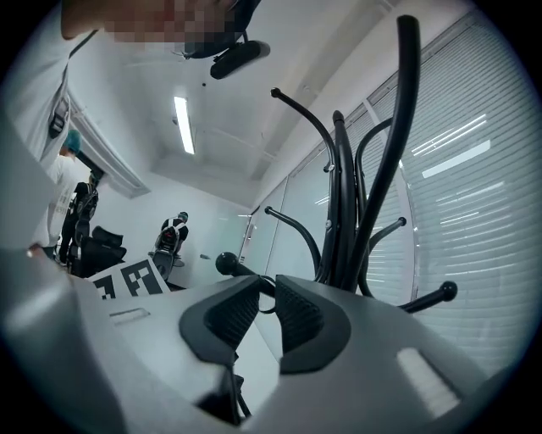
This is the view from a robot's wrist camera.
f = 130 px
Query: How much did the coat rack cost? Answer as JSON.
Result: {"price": null, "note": "can't tell from the photo"}
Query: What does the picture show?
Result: A fisheye view past a gripper's dark jaws shows a black coat rack by windows with blinds in a white room, with people on the left.
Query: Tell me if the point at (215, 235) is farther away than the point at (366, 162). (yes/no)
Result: Yes
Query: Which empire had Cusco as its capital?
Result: Cusco was the capital of the Inca Empire.
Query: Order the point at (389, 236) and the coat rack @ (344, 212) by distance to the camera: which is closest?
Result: coat rack @ (344, 212)
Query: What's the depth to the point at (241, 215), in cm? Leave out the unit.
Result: 343.8
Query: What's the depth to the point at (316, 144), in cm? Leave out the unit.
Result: 125.8
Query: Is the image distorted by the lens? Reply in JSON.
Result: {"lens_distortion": true, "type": "fisheye"}
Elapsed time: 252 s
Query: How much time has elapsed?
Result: The elapsed time is 252 seconds.
